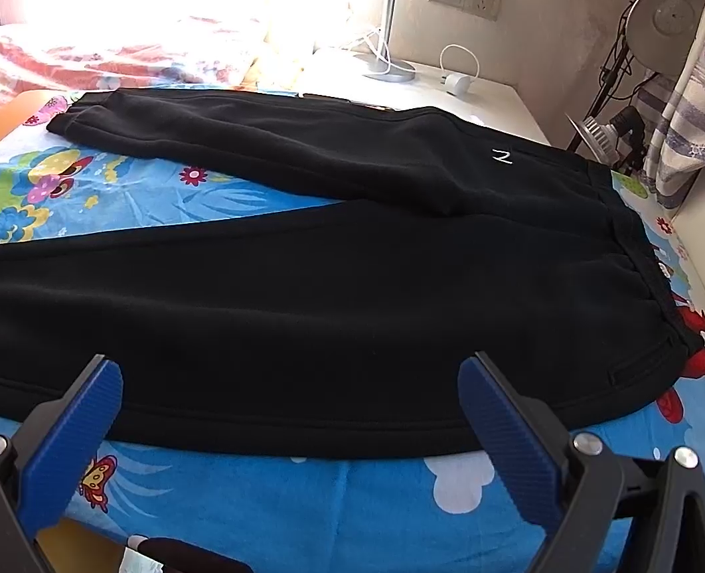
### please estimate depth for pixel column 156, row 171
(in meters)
0.418 m

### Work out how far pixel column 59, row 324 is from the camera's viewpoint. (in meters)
0.256 m

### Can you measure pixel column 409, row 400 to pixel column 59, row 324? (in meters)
0.269 m

